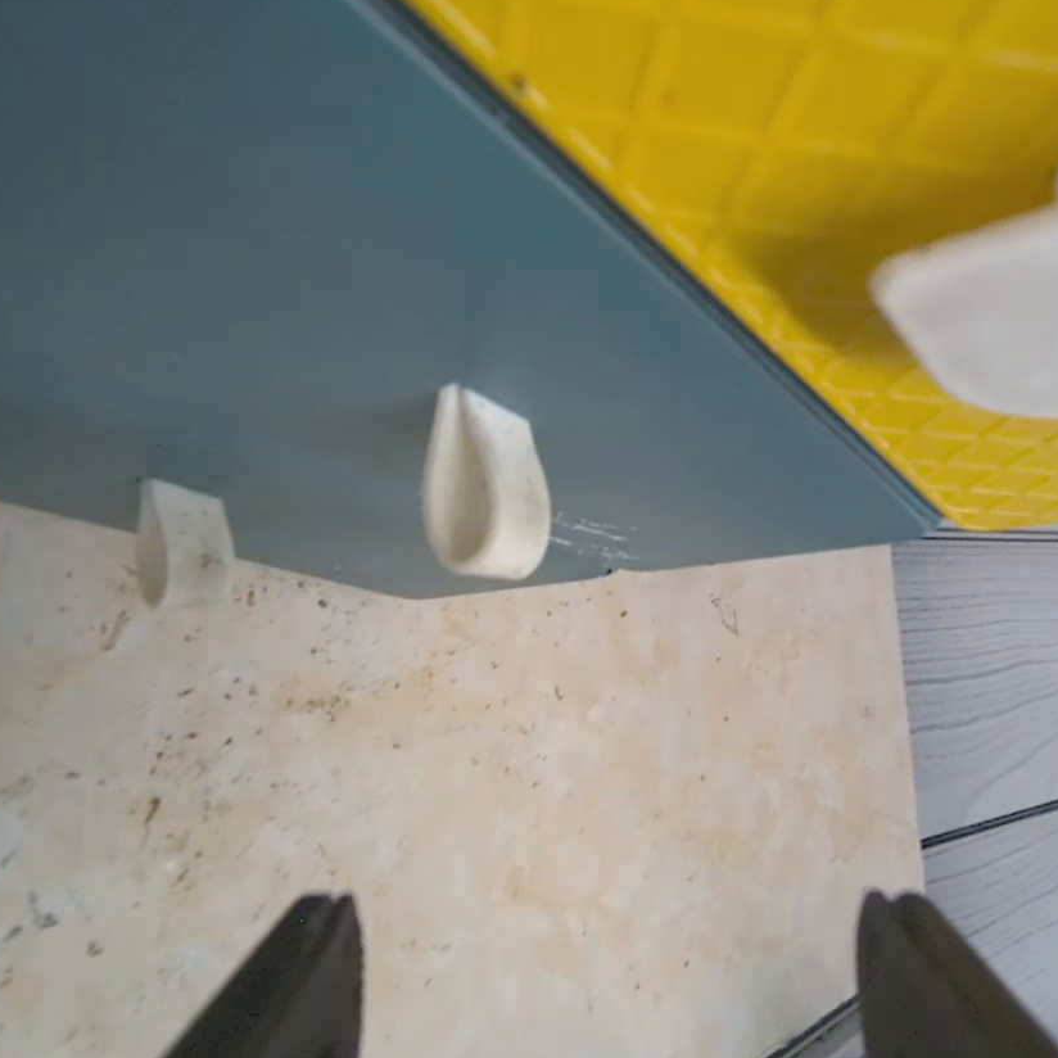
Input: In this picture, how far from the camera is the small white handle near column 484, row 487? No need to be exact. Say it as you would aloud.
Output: eleven centimetres
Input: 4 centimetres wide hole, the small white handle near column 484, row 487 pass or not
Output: yes
